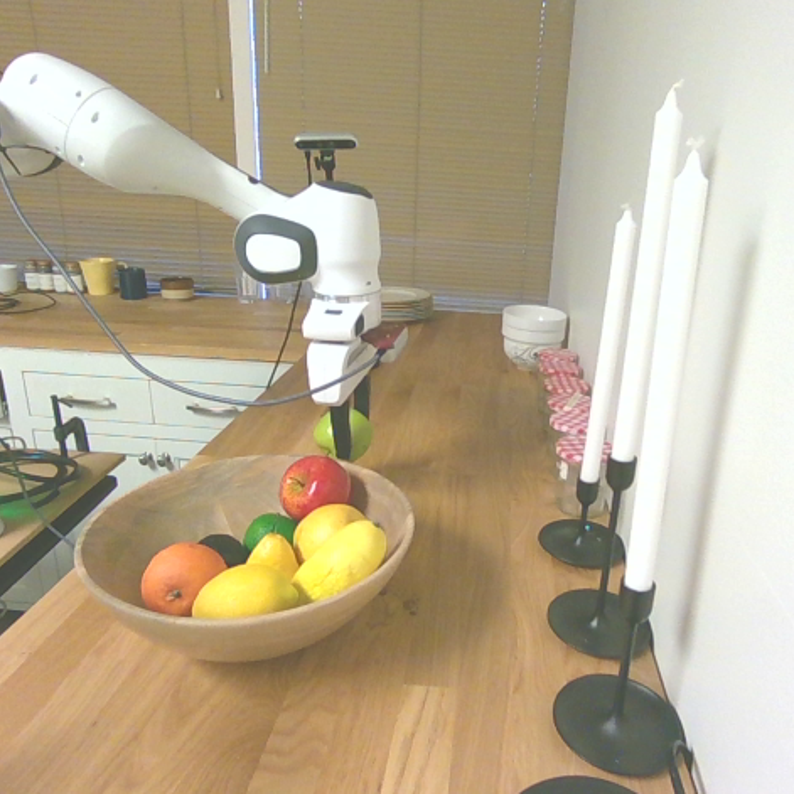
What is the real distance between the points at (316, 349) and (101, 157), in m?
0.336
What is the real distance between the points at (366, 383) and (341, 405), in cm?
9.4
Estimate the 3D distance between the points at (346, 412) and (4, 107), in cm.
52.8
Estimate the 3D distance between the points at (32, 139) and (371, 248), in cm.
42.3
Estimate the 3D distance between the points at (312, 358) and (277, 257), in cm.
12.8
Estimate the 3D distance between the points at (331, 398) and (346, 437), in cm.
9.4
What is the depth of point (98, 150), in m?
0.771
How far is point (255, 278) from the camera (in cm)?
81.3
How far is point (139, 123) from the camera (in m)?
0.780
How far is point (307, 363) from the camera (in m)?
0.785
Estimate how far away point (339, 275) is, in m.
0.799
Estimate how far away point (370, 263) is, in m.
0.807
